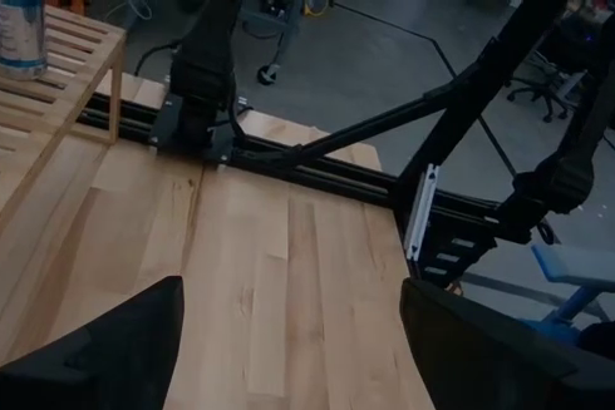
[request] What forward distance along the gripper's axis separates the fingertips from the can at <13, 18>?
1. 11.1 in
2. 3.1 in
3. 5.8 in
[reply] 1.
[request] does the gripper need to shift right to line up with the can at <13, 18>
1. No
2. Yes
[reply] 1.
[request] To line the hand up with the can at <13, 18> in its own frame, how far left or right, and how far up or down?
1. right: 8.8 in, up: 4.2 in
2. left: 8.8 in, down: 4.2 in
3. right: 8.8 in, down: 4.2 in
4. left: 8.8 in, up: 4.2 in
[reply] 4.
